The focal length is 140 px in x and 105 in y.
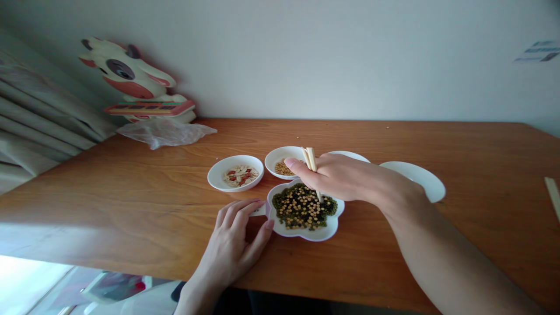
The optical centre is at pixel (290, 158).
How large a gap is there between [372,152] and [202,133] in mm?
559

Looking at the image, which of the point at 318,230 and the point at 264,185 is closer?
the point at 318,230

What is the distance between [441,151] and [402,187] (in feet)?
1.33

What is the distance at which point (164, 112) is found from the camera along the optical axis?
450 millimetres

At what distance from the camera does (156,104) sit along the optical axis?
1.590 feet

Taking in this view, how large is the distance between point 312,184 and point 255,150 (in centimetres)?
30.6

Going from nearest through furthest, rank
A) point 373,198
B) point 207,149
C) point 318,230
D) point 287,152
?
point 373,198
point 318,230
point 287,152
point 207,149

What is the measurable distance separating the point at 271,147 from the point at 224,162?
0.16 meters

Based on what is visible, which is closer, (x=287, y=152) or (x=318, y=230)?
(x=318, y=230)

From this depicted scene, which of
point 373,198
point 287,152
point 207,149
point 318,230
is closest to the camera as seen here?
point 373,198

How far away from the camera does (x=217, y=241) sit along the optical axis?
0.652ft

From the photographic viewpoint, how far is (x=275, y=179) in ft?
1.16

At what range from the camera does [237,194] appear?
12.41 inches

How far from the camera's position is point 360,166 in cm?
15.5

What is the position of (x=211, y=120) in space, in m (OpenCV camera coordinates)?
(-0.336, -0.212, 0.576)

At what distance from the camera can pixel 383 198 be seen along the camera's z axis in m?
0.13

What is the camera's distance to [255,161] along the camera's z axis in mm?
320

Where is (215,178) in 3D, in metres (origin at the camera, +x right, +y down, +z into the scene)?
(-0.166, 0.060, 0.300)

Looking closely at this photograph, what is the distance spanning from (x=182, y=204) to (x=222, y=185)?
103 mm

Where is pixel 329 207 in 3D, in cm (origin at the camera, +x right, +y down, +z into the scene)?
(7.7, 13.0, 27.1)

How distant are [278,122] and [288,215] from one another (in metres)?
0.45

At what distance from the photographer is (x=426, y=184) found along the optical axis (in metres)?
0.25
